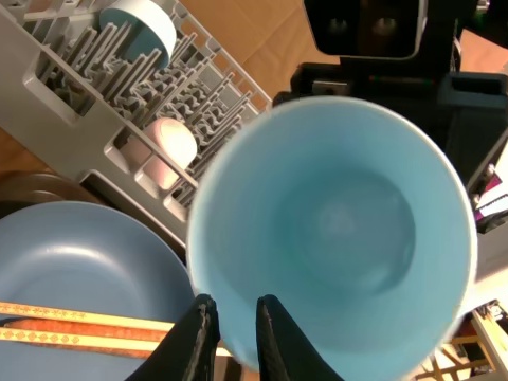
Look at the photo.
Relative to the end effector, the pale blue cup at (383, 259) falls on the right.
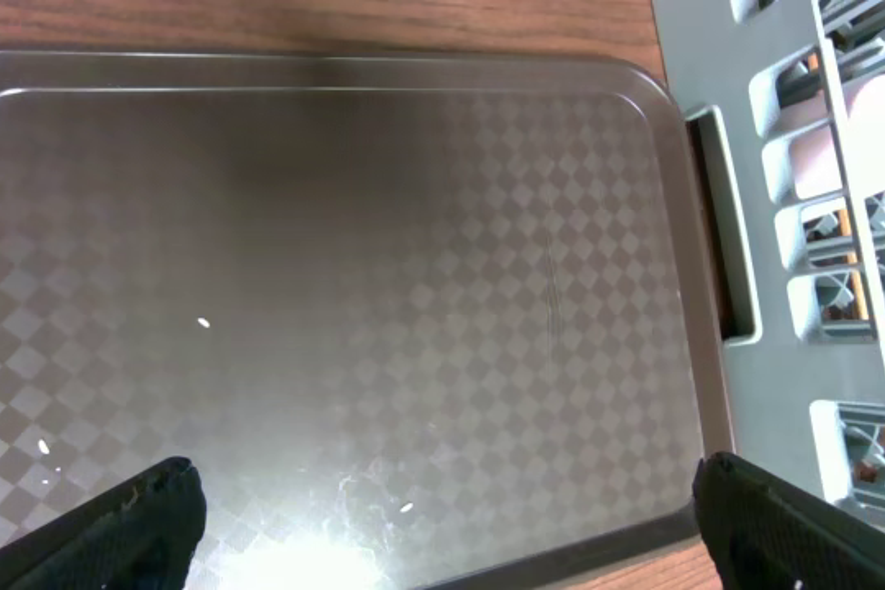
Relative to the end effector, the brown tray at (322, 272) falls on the left.
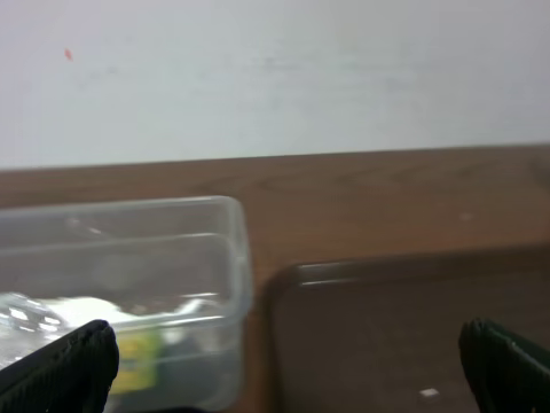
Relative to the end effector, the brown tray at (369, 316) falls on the right.
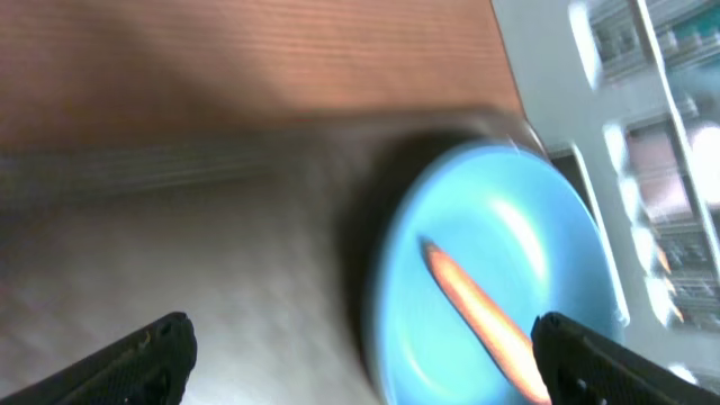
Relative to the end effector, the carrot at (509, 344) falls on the right.
